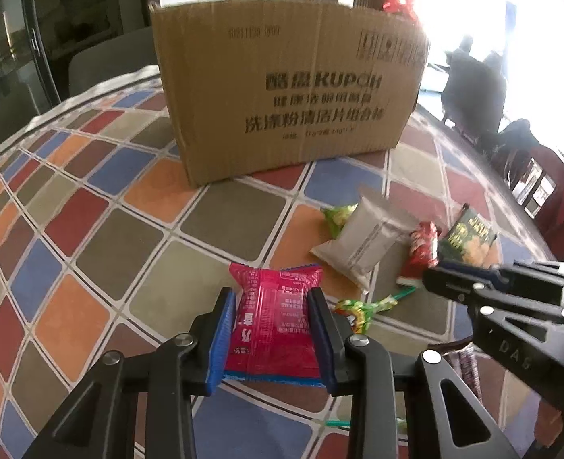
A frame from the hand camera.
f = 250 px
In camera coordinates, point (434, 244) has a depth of 6 inches.
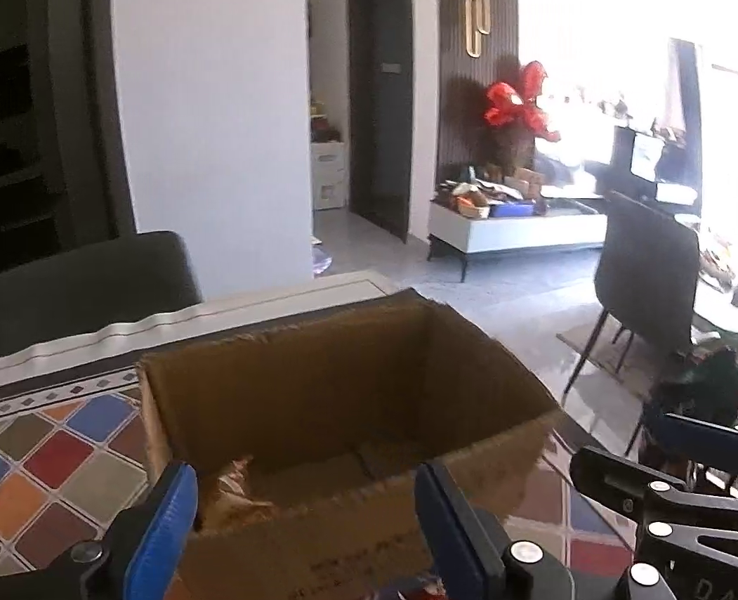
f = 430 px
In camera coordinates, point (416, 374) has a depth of 14 inches.
